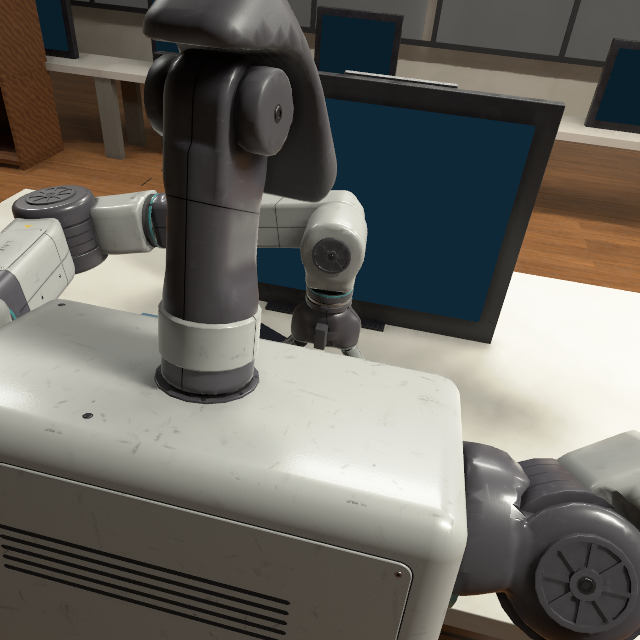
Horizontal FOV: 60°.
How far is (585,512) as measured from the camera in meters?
0.345

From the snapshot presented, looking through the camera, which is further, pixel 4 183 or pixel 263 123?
pixel 4 183

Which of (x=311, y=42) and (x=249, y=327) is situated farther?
(x=311, y=42)

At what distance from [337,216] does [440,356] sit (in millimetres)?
644

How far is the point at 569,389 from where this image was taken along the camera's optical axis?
114.9 cm

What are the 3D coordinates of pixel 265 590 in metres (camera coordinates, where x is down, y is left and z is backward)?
(0.148, 0.030, -0.306)

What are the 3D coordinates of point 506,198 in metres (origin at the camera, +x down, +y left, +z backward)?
(-0.230, -0.352, -1.055)

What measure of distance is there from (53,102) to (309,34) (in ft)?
8.147

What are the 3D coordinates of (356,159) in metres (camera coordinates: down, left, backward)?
(-0.310, -0.070, -1.078)

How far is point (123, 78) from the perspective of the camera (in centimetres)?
366.1

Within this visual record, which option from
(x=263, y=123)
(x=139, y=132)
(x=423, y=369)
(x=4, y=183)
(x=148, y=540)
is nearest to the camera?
(x=263, y=123)

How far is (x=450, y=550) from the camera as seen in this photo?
276 millimetres

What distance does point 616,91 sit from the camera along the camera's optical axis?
3218mm

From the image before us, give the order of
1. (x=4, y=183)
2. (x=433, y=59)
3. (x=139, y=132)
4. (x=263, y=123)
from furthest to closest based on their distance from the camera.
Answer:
(x=433, y=59) → (x=139, y=132) → (x=4, y=183) → (x=263, y=123)

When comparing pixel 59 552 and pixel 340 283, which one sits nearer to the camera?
pixel 59 552

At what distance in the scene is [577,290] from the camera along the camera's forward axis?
1.483 meters

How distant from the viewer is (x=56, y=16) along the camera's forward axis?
145.46 inches

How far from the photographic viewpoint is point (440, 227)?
1116 millimetres

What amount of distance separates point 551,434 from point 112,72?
366.1cm

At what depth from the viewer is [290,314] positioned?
1.296 m

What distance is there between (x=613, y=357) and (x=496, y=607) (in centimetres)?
71.1

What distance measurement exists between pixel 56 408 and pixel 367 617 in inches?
8.23

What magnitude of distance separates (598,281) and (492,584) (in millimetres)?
3081
